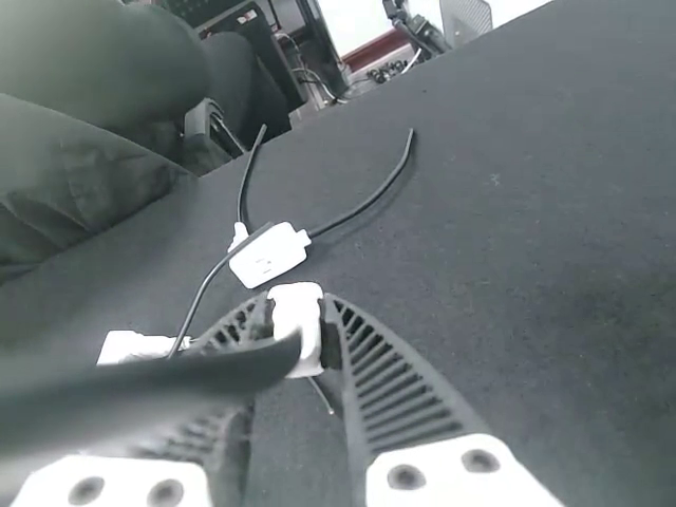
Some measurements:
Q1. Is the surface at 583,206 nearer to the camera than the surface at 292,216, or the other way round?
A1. The surface at 583,206.

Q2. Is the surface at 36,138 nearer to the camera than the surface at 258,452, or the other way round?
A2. The surface at 258,452.

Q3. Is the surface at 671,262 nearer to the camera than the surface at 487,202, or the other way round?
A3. The surface at 671,262.

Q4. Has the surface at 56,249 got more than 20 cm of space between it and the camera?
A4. Yep.

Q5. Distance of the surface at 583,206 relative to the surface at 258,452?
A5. 23.0 cm.

